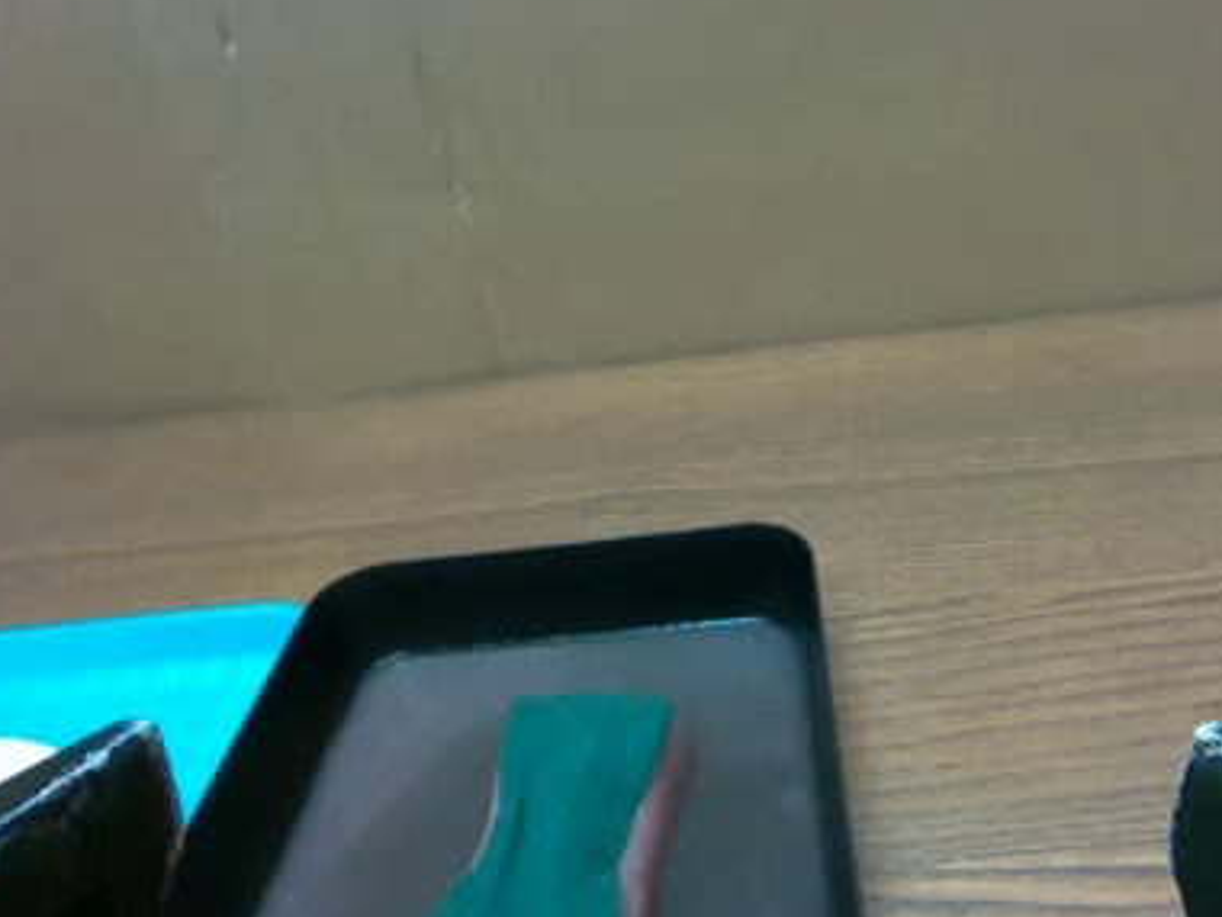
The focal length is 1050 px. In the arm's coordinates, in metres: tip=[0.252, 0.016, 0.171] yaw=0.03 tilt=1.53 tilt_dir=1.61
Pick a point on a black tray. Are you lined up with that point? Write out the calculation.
Black tray: pixel (332, 838)
Going straight down, the gripper lands: below the image
Gap right in the image ≈ -0.139 m
Gap up in the image ≈ 0.164 m
Image right, in the arm's axes = (cos(yaw), sin(yaw)) = (cos(0.03), sin(0.03)) = (1.000, 0.030)
Image up, in the arm's axes = (-sin(yaw), cos(yaw)) = (-0.030, 1.000)
Move = gap right × image right + gap up × image up = -0.139 × (1.000, 0.030) + 0.164 × (-0.030, 1.000) = (-0.144, 0.160) m
Goal = tip + move = (0.252, 0.016) + (-0.144, 0.160) = (0.108, 0.176) m
Length of the move = √((-0.144)² + 0.160²) = 0.215 m
Lined up (within 0.02 m)? 0.215 ≥ 0.02, so no
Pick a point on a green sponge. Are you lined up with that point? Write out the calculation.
Green sponge: pixel (532, 908)
Going straight down, the gripper lands: below the image
Gap right in the image ≈ -0.060 m
Gap up in the image ≈ 0.109 m
Image right, in the arm's axes = (cos(yaw), sin(yaw)) = (cos(0.03), sin(0.03)) = (1.000, 0.030)
Image up, in the arm's axes = (-sin(yaw), cos(yaw)) = (-0.030, 1.000)
Move = gap right × image right + gap up × image up = -0.060 × (1.000, 0.030) + 0.109 × (-0.030, 1.000) = (-0.063, 0.107) m
Goal = tip + move = (0.252, 0.016) + (-0.063, 0.107) = (0.189, 0.123) m
Length of the move = √((-0.063)² + 0.107²) = 0.124 m
Lined up (within 0.02 m)? 0.124 ≥ 0.02, so no
